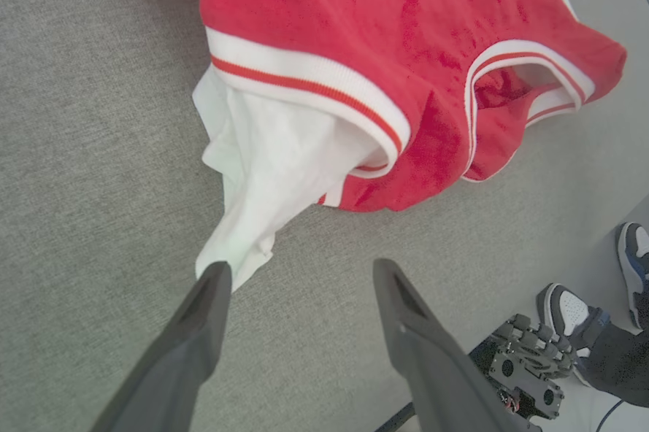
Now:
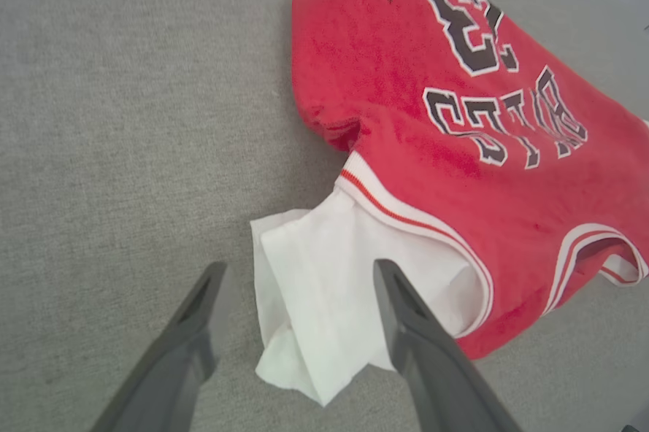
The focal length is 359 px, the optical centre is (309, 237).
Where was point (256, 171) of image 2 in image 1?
[15, 64]
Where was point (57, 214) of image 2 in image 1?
out of view
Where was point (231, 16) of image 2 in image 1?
out of view
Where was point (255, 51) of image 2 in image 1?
out of view
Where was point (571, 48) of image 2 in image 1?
out of view
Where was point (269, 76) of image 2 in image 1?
out of view
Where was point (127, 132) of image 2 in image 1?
out of view
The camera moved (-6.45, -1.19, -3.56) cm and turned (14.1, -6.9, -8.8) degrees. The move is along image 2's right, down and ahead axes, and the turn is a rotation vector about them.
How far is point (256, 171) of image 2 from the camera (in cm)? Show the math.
In image 1: (15, 64)
Lens distortion: too large to triangulate
Depth ~ 21.0 cm
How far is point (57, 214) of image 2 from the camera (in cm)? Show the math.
In image 1: out of view, so can't triangulate
Depth ~ 17.2 cm
